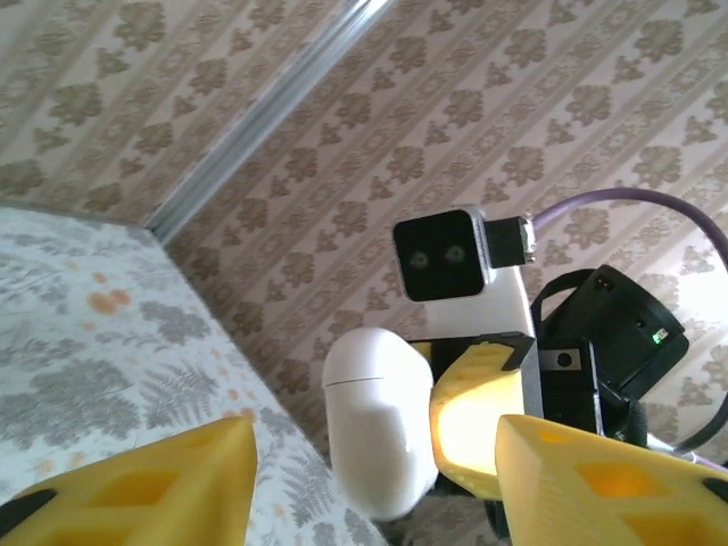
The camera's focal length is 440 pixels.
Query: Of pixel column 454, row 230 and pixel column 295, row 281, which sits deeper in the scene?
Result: Pixel column 295, row 281.
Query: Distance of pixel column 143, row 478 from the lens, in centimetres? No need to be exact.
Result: 7 cm.
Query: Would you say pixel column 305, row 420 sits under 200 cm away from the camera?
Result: Yes.
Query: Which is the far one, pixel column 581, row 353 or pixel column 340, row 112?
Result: Pixel column 340, row 112.
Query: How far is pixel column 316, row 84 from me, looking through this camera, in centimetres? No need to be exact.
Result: 82 cm.
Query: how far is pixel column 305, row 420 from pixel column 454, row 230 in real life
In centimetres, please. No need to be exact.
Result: 68 cm.
